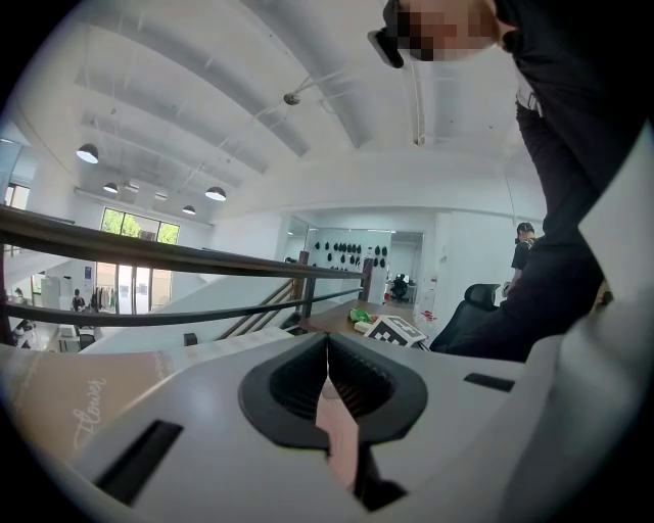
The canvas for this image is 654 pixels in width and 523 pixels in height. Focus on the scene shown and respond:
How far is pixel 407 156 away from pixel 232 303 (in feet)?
12.20

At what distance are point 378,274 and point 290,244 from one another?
11.086 ft

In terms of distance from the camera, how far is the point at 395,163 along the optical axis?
2.37 metres

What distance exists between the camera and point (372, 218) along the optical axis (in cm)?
413.3

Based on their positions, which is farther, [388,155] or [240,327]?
[388,155]

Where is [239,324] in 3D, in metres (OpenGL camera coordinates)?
(-1.263, -0.977, -1.994)

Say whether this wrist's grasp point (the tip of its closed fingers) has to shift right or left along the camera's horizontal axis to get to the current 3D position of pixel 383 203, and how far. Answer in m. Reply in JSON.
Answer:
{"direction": "right", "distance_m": 0.955}

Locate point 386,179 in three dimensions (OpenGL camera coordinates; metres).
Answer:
(1.061, 1.374, -2.429)

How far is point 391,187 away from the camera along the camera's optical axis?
2.37 meters

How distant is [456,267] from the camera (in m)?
1.91

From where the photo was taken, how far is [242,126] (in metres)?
2.48

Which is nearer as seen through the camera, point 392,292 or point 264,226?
point 264,226

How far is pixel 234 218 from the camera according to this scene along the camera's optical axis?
4.79 meters

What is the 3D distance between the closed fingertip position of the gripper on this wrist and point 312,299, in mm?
961

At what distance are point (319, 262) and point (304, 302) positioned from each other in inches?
163.96

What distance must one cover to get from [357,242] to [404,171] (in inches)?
100.14

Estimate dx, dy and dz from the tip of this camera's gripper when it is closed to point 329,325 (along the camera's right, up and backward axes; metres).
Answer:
(0.011, -0.307, -0.674)

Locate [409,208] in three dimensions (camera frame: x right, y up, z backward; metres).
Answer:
(1.365, 0.804, -2.296)

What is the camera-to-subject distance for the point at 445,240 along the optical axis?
2374 millimetres

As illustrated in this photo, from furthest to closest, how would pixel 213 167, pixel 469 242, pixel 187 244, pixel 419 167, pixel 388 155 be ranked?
1. pixel 187 244
2. pixel 213 167
3. pixel 388 155
4. pixel 419 167
5. pixel 469 242

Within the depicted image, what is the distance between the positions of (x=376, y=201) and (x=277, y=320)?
2.71m

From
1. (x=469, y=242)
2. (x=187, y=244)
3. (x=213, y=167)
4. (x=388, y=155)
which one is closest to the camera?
(x=469, y=242)

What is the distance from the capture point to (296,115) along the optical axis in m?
2.28

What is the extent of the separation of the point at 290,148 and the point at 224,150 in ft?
5.69

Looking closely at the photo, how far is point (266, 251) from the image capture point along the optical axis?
3.99 meters

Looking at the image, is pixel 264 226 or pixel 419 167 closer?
pixel 419 167

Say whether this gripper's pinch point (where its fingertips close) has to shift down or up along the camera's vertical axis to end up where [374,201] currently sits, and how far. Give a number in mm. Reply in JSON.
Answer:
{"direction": "up", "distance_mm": 1016}
